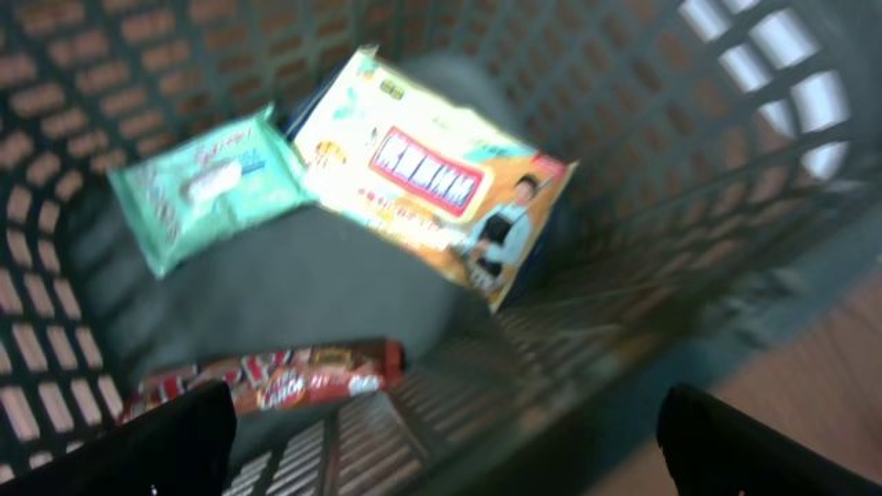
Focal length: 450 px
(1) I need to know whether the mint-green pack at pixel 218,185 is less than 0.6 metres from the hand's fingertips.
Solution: Yep.
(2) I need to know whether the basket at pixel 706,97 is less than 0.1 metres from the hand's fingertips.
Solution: Nope.
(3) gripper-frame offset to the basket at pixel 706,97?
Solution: Right by 0.152 metres, up by 0.038 metres, forward by 0.199 metres.
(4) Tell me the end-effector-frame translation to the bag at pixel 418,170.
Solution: Left by 0.020 metres, down by 0.027 metres, forward by 0.269 metres.
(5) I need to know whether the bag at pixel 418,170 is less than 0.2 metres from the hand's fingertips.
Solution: Nope.
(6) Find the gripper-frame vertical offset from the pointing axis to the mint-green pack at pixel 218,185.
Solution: Down by 0.027 metres.
